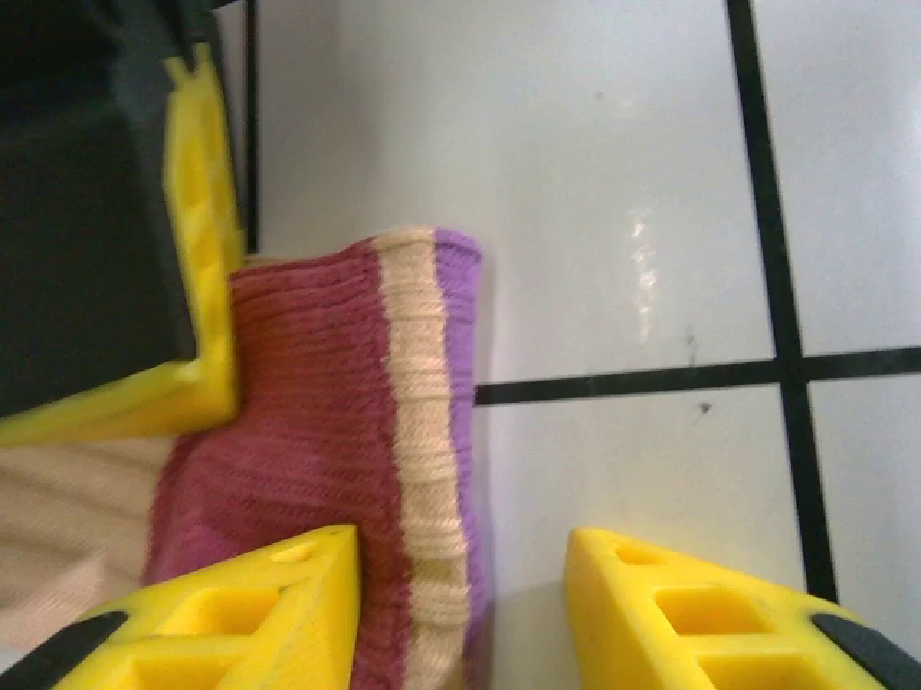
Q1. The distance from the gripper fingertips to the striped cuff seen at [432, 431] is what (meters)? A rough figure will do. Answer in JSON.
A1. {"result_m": 0.02}

